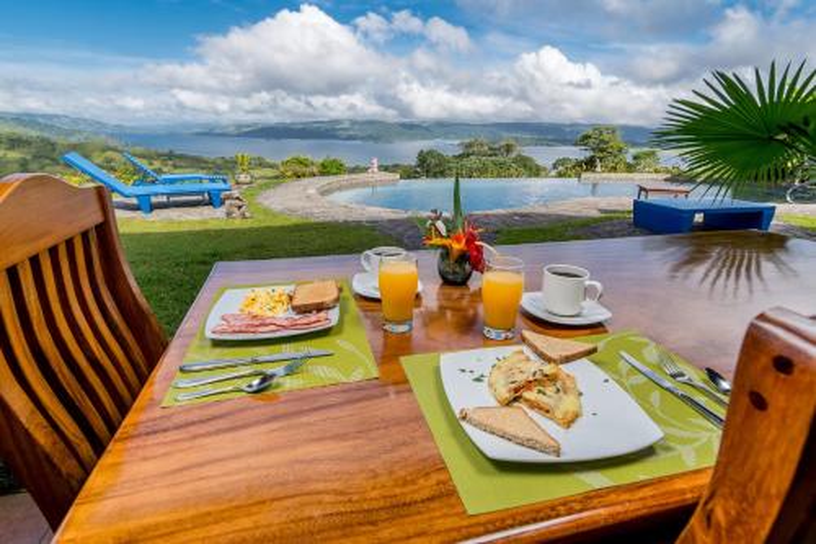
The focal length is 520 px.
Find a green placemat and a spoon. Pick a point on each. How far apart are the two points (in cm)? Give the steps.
Green placemat: pixel (565, 479), depth ~ 55.3 cm
Spoon: pixel (221, 391), depth ~ 70.3 cm
Difference in the image plane ~ 42.8 cm
Depth difference = 70.3 - 55.3 = 15.0 cm
Total distance = sqrt(difference in the image plane**2 + depth difference**2) = sqrt(42.8**2 + 15.0**2) = 45.4 cm
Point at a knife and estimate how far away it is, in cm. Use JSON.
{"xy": [252, 360], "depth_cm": 77.9}
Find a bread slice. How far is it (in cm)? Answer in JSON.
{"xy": [511, 427], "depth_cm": 60.4}
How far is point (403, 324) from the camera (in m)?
0.897
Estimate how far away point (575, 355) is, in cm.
77.7
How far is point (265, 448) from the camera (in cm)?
59.3
